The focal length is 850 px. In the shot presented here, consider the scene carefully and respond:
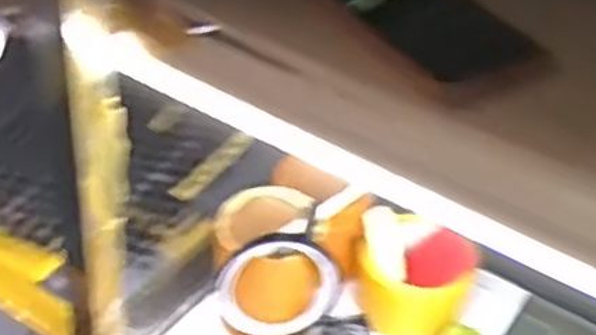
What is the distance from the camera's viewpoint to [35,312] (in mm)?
690

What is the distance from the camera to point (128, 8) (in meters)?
0.479

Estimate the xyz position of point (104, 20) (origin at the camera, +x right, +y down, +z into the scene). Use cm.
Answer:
(-10.9, -8.3, 47.5)

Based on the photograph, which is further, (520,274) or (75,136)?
(520,274)

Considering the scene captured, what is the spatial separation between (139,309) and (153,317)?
0.014m

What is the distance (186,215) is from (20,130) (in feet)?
0.665

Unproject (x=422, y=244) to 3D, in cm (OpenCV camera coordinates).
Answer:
(10.3, 6.4, 71.1)

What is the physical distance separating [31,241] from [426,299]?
1.166 feet

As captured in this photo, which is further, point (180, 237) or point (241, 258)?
point (180, 237)

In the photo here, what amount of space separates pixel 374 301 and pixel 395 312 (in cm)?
1.9

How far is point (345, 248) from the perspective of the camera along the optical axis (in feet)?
2.326

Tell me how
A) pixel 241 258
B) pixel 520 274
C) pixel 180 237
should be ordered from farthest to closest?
pixel 180 237
pixel 520 274
pixel 241 258

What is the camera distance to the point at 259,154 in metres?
0.866

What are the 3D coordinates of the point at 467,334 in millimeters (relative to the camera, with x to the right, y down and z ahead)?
(137, 135, 689)

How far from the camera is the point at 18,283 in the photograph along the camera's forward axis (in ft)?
2.334

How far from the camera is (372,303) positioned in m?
0.705

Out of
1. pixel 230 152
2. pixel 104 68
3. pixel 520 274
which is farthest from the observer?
pixel 230 152

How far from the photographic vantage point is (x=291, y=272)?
2.066ft

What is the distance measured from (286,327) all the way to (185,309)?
10.4cm

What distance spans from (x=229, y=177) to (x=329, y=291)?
0.740ft

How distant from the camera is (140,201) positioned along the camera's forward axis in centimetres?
81.5

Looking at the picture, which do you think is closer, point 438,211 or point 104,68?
point 104,68

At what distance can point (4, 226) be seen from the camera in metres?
0.773
